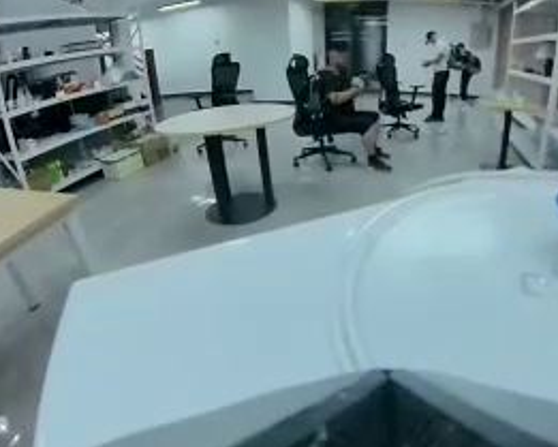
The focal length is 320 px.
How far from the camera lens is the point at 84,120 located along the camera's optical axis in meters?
3.619

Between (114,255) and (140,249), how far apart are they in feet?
0.620

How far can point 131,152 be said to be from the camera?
3788 mm

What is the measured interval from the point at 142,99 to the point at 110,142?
2.276ft

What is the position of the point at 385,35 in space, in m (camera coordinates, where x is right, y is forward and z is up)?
(1.646, 4.663, 3.191)

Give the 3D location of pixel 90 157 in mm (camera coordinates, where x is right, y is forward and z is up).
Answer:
(-2329, 3843, 776)

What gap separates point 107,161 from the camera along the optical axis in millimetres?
3653

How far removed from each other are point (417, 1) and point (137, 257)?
537.4cm

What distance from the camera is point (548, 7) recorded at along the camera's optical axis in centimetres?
216.7

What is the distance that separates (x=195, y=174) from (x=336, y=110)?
162.6 centimetres

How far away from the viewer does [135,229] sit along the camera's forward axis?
8.317 ft

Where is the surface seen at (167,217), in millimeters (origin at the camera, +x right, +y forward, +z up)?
(-905, 2661, 49)

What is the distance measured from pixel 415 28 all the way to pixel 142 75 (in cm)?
421.5

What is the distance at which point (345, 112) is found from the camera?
116.31 inches

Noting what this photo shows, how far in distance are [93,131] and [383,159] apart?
10.760ft

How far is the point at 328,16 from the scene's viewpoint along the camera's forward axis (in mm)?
4893

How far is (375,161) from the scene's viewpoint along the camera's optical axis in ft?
10.001

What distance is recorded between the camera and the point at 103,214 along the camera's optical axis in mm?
2849
